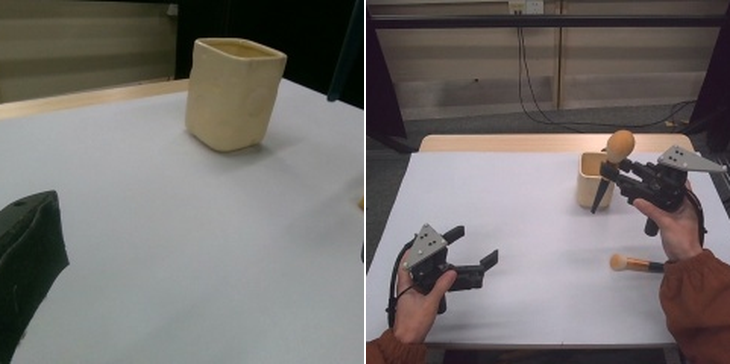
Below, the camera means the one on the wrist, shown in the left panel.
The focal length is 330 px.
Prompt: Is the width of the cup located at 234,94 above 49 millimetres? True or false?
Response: true

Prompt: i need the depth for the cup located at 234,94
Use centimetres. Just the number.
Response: 33.4

